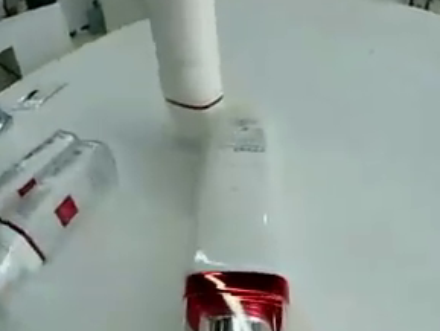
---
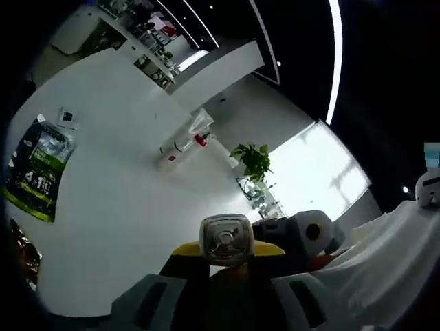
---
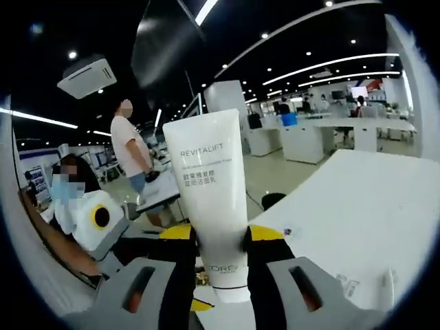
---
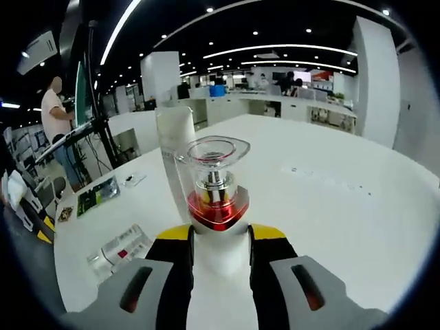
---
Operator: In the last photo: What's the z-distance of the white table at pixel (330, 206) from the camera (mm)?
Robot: 216
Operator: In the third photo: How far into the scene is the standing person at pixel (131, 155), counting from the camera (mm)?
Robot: 1120
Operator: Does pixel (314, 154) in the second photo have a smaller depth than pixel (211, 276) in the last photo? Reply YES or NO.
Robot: NO.
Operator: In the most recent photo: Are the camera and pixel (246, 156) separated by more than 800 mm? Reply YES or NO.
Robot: NO.
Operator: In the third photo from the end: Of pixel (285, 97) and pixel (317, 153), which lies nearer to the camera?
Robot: pixel (317, 153)
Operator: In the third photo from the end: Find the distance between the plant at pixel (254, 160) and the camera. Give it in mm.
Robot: 1256
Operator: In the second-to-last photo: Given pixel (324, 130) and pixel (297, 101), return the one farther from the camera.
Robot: pixel (297, 101)
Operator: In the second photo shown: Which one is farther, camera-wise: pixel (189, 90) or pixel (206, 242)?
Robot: pixel (189, 90)
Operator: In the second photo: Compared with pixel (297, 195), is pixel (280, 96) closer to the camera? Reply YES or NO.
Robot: NO.
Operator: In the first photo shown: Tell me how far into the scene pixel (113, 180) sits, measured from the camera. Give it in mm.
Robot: 213
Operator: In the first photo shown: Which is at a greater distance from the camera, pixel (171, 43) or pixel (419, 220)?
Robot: pixel (171, 43)
